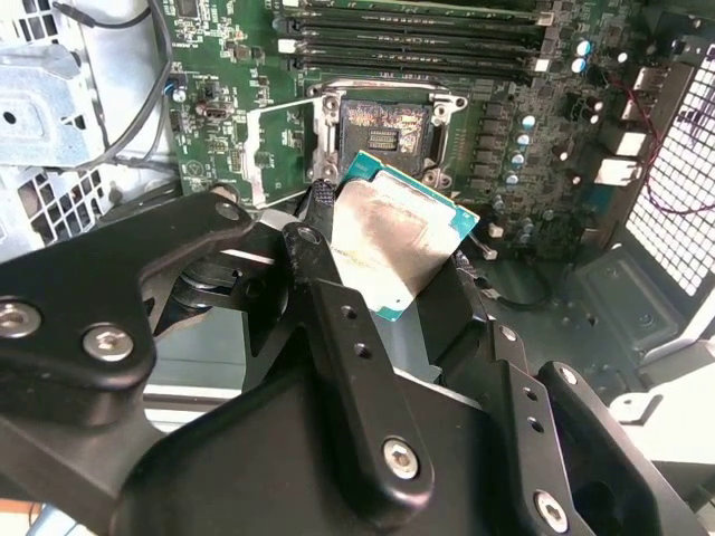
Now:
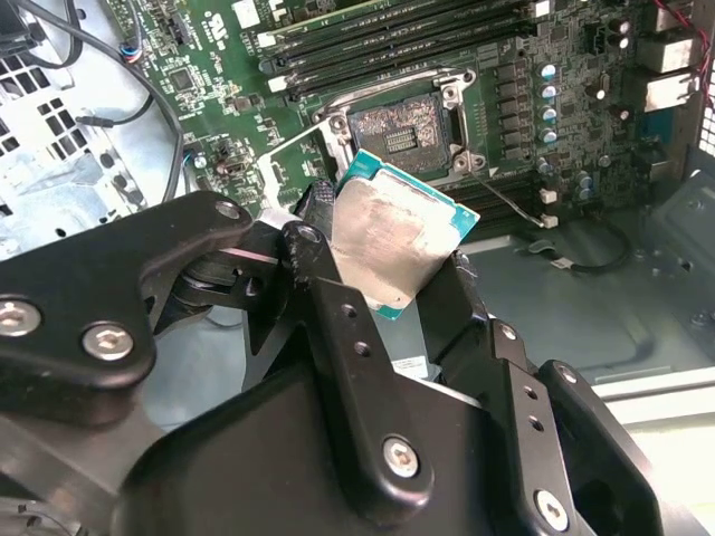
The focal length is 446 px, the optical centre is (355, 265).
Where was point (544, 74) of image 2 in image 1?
[524, 122]
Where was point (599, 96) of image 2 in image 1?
[561, 157]
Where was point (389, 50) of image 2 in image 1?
[399, 53]
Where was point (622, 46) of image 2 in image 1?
[592, 121]
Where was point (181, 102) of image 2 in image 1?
[179, 28]
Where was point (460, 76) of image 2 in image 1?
[454, 99]
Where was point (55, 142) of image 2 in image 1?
[23, 19]
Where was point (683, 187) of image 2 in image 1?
[604, 255]
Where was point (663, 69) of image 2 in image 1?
[617, 152]
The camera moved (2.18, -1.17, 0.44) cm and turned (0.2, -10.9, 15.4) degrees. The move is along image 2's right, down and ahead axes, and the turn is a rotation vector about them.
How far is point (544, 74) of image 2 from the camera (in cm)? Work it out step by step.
Same point in image 1: (524, 122)
Lens distortion: small
With the camera's turn undone = (524, 122) rotated by (-0.2, 10.9, -15.4) degrees = (578, 56)
Parallax in x = 578 - 544 = 34 px
Pixels from centre = 578 - 355 = 223 px
Depth = (focal length · move right - pixels from centre · move ahead) / parallax = (446 · 2.18 - 223 · 0.44) / 34 = (972.28 - 98.12) / 34 = 874.16 / 34 = 25.7 cm
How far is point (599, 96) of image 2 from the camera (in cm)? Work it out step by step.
Same point in image 1: (561, 157)
Lens distortion: small
With the camera's turn undone = (561, 157) rotated by (-0.2, 10.9, -15.4) degrees = (632, 79)
Parallax in x = 632 - 599 = 33 px
Pixels from centre = 632 - 355 = 277 px
Depth = (focal length · move right - pixels from centre · move ahead) / parallax = (446 · 2.18 - 277 · 0.44) / 33 = (972.28 - 121.88) / 33 = 850.4 / 33 = 25.8 cm
